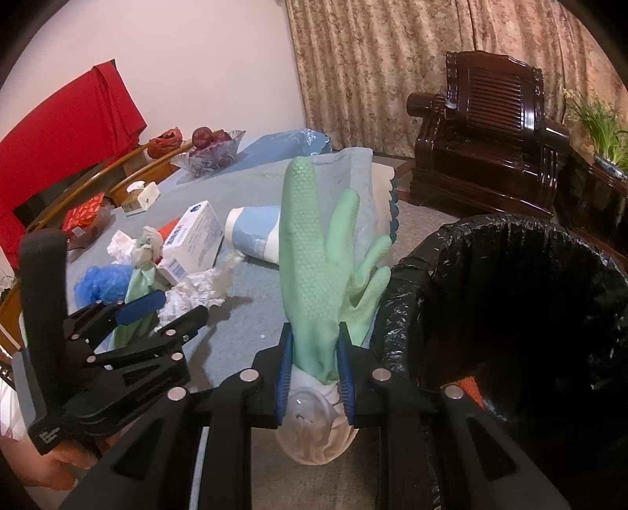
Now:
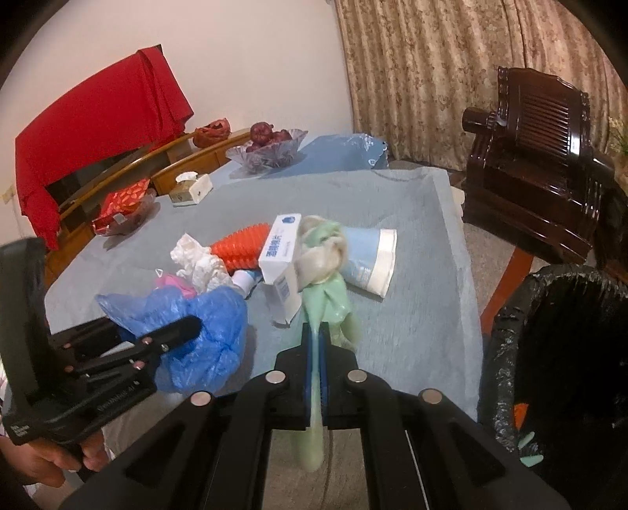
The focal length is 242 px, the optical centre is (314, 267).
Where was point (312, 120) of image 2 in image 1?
[265, 123]
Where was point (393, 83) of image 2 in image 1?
[342, 79]
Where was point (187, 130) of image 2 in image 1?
[141, 142]
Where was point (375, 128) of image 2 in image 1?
[327, 125]
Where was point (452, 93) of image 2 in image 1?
[401, 82]
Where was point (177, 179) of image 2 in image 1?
[128, 190]
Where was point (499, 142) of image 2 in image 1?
[450, 125]
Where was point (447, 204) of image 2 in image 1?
[359, 177]
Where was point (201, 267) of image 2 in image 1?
[128, 255]
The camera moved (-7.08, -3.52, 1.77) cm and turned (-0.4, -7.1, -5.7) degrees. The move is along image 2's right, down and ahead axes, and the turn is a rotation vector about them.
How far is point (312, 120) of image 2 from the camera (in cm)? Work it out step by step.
Same point in image 1: (265, 123)
Lens distortion: too large to triangulate
Depth ≈ 195.7 cm
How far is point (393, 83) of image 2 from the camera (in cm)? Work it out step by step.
Same point in image 1: (342, 79)
Lens distortion: too large to triangulate
Depth ≈ 162.8 cm
